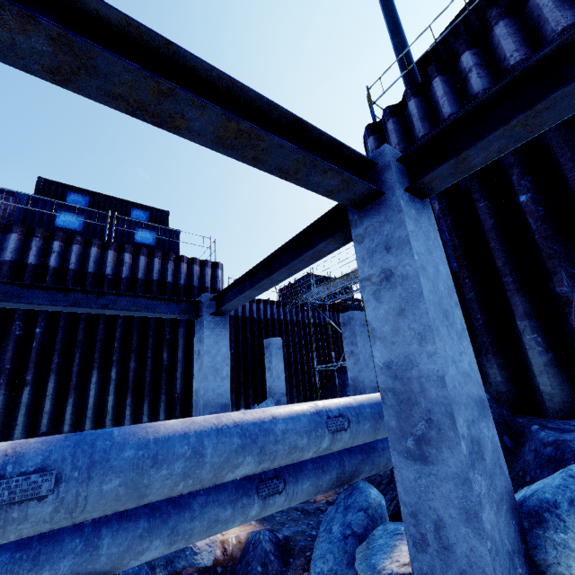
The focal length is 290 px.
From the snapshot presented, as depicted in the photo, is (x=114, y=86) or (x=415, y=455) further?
(x=415, y=455)

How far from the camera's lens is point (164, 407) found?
9.60 metres

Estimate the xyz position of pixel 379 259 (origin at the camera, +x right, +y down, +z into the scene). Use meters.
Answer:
(0.88, -0.27, 2.75)

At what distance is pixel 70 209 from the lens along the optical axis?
12.0 m

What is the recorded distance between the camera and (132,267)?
10.5 meters

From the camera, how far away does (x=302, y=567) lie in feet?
12.7

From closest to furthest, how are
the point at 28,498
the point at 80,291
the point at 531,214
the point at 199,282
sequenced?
1. the point at 28,498
2. the point at 531,214
3. the point at 80,291
4. the point at 199,282

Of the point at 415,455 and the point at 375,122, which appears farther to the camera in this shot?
the point at 375,122

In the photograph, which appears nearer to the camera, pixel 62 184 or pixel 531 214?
pixel 531 214

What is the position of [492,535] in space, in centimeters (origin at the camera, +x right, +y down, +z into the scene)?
(134, 162, 188)

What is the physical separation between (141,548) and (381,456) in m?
3.76

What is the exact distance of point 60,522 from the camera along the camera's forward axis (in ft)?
7.28

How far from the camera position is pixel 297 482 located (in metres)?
3.94

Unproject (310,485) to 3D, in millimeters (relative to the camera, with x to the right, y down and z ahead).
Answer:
(322, 2786, 4043)

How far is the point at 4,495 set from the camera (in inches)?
79.4

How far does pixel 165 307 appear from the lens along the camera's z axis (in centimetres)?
630

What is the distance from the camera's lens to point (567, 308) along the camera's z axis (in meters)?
3.43

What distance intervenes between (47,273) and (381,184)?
1028 centimetres

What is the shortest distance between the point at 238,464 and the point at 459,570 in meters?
2.00

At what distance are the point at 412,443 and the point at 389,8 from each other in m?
9.93

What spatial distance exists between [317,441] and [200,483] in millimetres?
1487

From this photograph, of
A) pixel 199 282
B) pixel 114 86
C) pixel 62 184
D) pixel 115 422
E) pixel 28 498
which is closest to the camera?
pixel 114 86

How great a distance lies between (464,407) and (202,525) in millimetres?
3003
